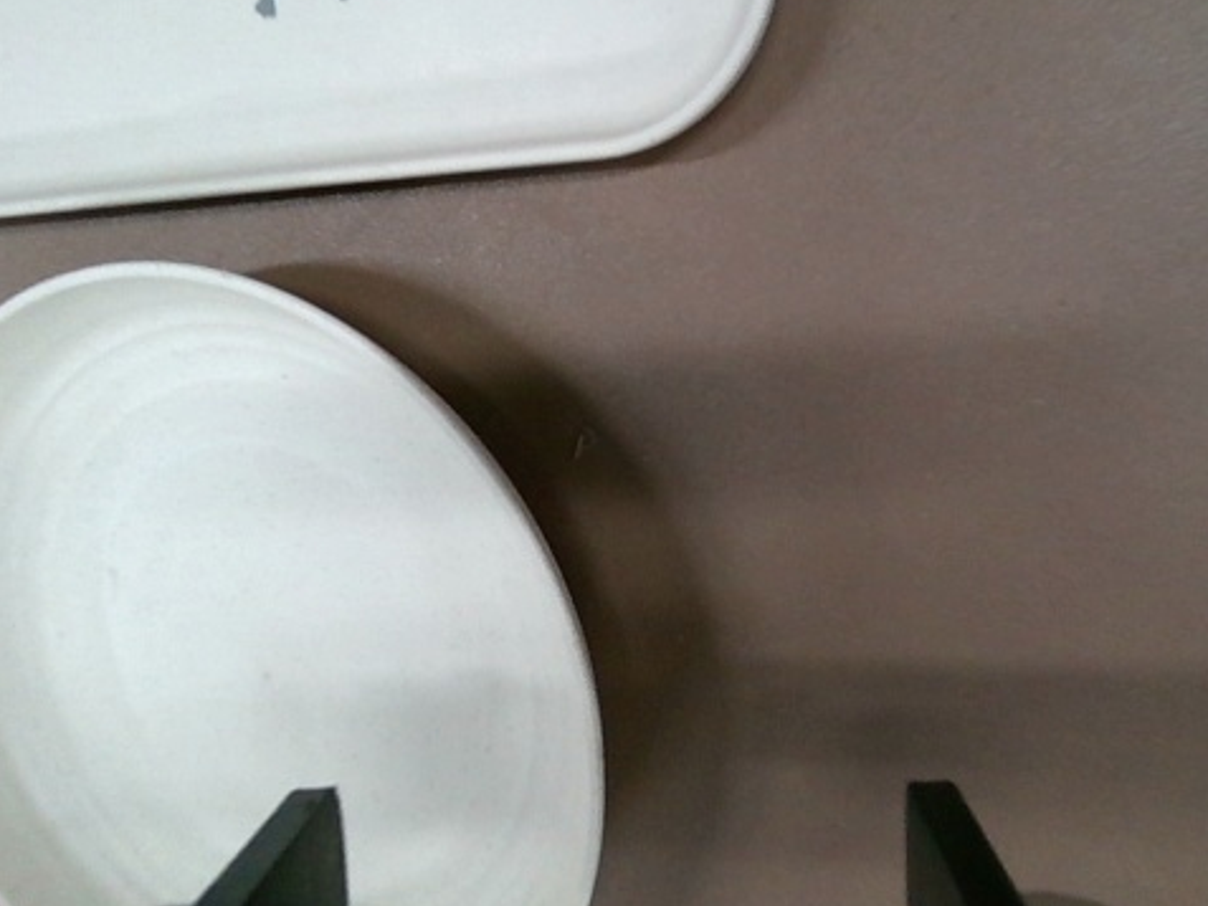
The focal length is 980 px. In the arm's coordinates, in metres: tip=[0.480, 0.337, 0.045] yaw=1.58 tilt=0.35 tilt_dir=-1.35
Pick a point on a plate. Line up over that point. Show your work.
Plate: at (206, 601)
Spot straight below the gripper: (710, 693)
Gap right in the picture ≈ -0.130 m
Gap up in the picture ≈ 0.008 m
Picture right, in the arm's axes = (cos(yaw), sin(yaw)) = (cos(1.58), sin(1.58)) = (-0.009, 1.000)
Picture up, in the arm's axes = (-sin(yaw), cos(yaw)) = (-1.000, -0.009)
Move = gap right × picture right + gap up × picture up = -0.130 × (-0.009, 1.000) + 0.008 × (-1.000, -0.009) = (-0.007, -0.130) m
Target = tip + move = (0.480, 0.337) + (-0.007, -0.130) = (0.473, 0.207) m
Length of the move = √((-0.007)² + (-0.130)²) = 0.130 m
Lined up to begin with (within 0.02 m)? 0.130 ≥ 0.02, so no
